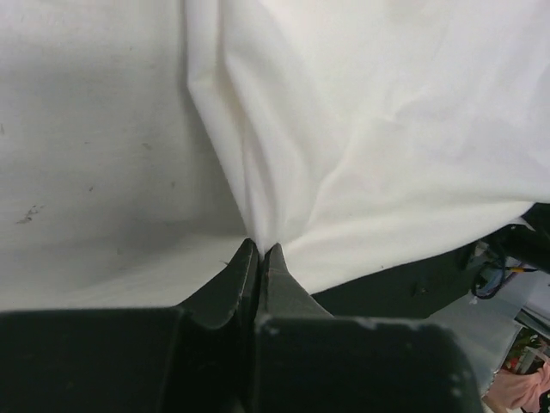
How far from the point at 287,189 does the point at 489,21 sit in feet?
0.576

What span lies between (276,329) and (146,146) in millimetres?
126

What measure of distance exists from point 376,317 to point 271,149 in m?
0.246

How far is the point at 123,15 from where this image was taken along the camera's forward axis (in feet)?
0.386

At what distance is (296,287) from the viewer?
9.2cm

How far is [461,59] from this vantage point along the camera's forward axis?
20.3 cm

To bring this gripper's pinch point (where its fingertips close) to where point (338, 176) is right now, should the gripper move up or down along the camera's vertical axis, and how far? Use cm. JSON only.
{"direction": "up", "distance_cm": 3.4}

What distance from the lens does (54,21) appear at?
0.354 ft

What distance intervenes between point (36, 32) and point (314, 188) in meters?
0.122

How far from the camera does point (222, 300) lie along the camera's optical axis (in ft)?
0.269

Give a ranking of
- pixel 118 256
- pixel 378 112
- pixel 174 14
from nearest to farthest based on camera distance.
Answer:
pixel 174 14 < pixel 118 256 < pixel 378 112

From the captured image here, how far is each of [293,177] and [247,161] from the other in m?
0.023

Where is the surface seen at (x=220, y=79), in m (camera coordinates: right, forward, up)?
(-0.022, 0.140, 0.054)

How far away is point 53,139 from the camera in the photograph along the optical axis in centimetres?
12.1

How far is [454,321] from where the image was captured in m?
0.461

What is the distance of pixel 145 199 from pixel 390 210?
137mm

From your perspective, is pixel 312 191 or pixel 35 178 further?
pixel 312 191

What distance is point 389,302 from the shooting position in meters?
0.325

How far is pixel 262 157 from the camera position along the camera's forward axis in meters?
0.140

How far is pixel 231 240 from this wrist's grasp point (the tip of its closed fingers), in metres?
0.040

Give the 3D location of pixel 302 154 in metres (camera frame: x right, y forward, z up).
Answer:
(0.014, 0.155, 0.026)

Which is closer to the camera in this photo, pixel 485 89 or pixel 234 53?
pixel 234 53

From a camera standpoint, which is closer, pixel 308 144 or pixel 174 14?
pixel 174 14

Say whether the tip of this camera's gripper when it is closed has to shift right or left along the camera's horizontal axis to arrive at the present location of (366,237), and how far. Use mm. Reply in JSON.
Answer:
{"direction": "right", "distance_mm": 59}

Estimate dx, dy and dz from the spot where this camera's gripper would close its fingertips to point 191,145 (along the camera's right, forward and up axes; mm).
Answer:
(-32, 1, 46)

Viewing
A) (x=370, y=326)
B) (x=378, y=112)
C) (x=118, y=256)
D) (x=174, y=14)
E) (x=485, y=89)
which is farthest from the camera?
(x=485, y=89)

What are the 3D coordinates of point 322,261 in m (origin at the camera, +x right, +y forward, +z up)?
(0.027, 0.183, -0.028)
